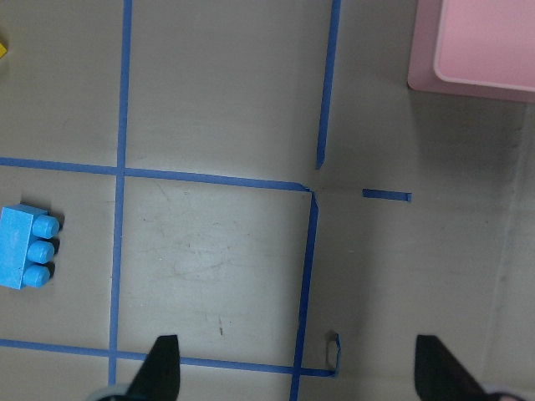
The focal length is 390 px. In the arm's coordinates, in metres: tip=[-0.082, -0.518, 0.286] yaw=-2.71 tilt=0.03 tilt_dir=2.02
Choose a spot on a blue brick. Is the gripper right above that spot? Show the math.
Blue brick: at (25, 247)
Where the gripper would land: (282, 214)
Gap right in the image ≈ -0.286 m
Gap up in the image ≈ -0.025 m
Image right, in the arm's axes = (cos(yaw), sin(yaw)) = (cos(-2.71), sin(-2.71)) = (-0.908, -0.418)
Image up, in the arm's axes = (-sin(yaw), cos(yaw)) = (0.418, -0.908)
Move = gap right × image right + gap up × image up = -0.286 × (-0.908, -0.418) + (-0.025) × (0.418, -0.908) = (0.249, 0.142) m
Target = tip + move = (-0.082, -0.518) + (0.249, 0.142) = (0.167, -0.376) m
Length of the move = √(0.249² + 0.142²) = 0.287 m
Lined up (within 0.02 m)? 0.287 ≥ 0.02, so no
